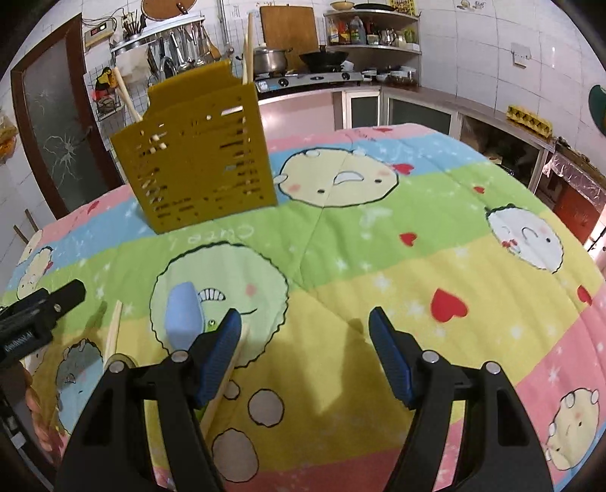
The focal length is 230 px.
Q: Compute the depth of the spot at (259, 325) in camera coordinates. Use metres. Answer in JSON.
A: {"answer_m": 0.143}
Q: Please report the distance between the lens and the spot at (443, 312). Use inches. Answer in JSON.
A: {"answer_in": 5.0}
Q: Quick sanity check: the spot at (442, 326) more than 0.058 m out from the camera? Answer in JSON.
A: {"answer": true}
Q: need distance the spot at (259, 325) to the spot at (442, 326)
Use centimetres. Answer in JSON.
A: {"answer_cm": 11.6}
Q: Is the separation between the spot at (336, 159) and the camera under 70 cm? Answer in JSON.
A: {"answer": true}
